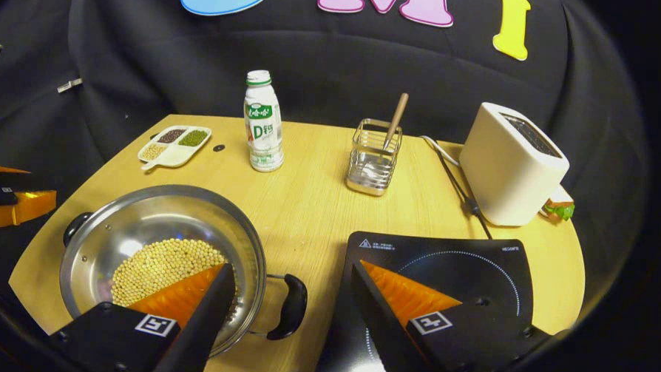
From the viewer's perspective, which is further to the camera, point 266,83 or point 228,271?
point 266,83

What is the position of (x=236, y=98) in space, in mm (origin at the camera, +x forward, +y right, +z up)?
(655, -287, 309)

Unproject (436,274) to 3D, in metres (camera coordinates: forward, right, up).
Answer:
(0.248, 0.130, -0.121)

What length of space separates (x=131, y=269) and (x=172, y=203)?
135 millimetres

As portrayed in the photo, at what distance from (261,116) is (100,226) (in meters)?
0.332

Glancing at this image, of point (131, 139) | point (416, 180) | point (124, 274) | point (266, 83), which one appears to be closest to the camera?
point (124, 274)

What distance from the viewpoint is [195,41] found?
49.0 centimetres

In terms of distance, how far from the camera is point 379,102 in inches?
25.74

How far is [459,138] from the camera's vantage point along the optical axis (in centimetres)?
71.9

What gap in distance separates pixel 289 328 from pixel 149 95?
2.762 feet

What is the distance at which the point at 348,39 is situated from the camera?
0.521 meters

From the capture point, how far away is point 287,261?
0.312 m

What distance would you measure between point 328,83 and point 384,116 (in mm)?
203

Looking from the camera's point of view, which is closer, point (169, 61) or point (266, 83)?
point (266, 83)

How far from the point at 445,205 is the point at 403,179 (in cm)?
10.5

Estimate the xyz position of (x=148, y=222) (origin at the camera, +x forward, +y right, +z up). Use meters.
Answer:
(0.273, -0.263, -0.071)

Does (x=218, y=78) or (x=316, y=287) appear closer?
(x=316, y=287)

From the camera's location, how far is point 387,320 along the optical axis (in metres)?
0.092

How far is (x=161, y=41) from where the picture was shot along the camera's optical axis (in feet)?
1.473

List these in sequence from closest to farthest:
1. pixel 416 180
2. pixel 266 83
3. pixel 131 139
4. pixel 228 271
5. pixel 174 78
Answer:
1. pixel 228 271
2. pixel 266 83
3. pixel 416 180
4. pixel 174 78
5. pixel 131 139

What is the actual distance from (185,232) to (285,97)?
532 mm

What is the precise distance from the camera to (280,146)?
0.442 meters

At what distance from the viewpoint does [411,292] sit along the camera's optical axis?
0.374ft
